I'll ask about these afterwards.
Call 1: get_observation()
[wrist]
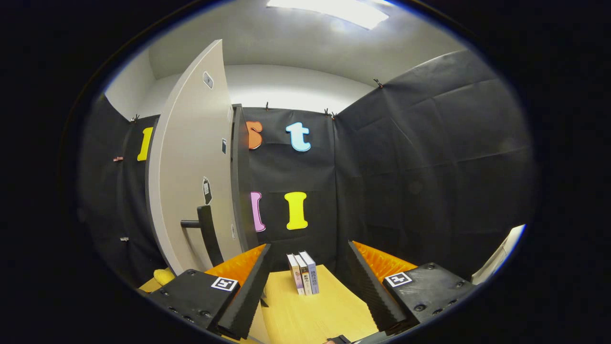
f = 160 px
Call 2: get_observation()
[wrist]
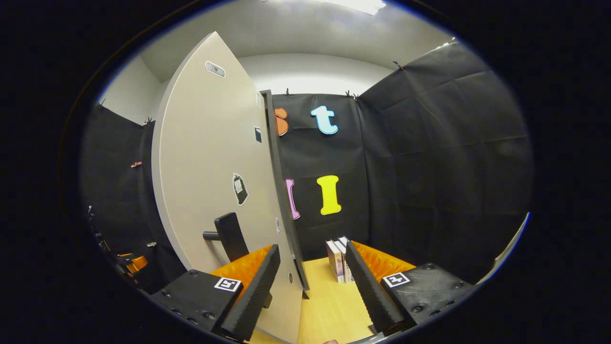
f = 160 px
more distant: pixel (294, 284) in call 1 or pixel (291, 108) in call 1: pixel (291, 108) in call 1
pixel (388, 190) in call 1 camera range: 773 mm
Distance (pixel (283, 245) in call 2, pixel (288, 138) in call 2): 841 mm
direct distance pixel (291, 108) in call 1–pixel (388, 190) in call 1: 1085 mm
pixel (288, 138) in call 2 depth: 1036 mm
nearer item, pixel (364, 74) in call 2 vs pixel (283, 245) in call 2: pixel (283, 245) in call 2
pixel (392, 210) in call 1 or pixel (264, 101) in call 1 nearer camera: pixel (392, 210) in call 1
